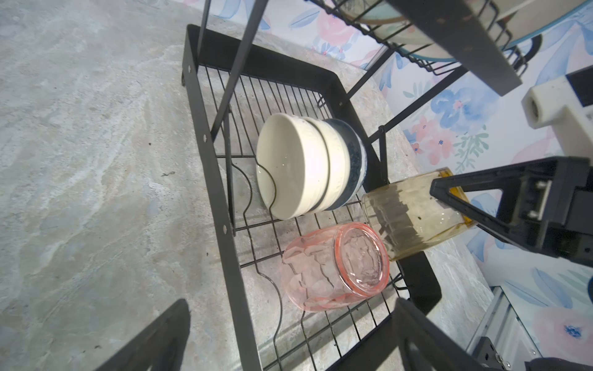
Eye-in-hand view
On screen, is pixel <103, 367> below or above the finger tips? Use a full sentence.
In the frame, pixel <103, 367> is below the finger tips.
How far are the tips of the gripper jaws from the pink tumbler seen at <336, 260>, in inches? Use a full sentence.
The pink tumbler seen at <336, 260> is located 4 inches from the end effector's fingertips.
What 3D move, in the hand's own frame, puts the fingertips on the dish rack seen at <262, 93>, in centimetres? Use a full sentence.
In the gripper frame, the offset from the fingertips to the dish rack seen at <262, 93> is 5 centimetres left, 6 centimetres up and 36 centimetres forward.
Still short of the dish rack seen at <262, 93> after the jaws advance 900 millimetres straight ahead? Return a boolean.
False
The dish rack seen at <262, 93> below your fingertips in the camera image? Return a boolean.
False.
